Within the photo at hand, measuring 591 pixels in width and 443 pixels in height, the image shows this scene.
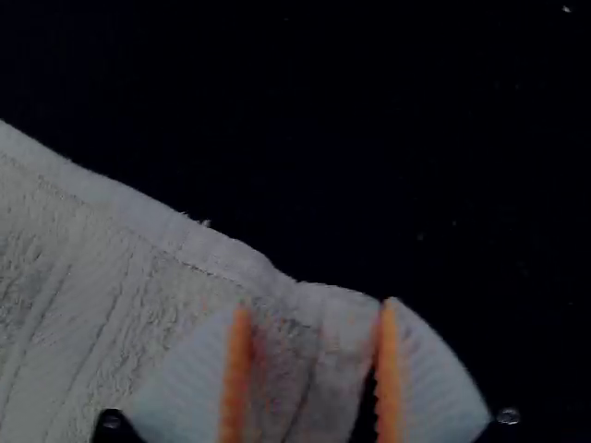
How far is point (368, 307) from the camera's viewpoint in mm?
116

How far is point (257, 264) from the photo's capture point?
0.400ft

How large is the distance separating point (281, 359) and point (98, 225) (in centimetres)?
6.1

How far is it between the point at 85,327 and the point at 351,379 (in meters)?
0.07

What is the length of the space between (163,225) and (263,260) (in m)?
0.03

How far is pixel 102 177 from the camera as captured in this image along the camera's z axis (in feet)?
0.44

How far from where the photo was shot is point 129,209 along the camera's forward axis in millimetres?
130

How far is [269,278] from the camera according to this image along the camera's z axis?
12.1 centimetres

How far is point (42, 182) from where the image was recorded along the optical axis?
135 mm

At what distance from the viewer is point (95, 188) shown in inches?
5.23

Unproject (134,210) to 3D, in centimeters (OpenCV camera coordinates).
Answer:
(-4.5, -0.5, 13.0)

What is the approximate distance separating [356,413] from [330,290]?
3.0 centimetres

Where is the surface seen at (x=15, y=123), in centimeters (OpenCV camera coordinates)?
(-9.7, -3.7, 14.3)

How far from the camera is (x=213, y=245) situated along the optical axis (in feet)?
0.41

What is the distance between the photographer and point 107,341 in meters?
0.12

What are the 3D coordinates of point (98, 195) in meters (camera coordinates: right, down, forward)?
(-0.057, -0.010, 0.132)

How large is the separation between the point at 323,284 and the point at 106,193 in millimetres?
65
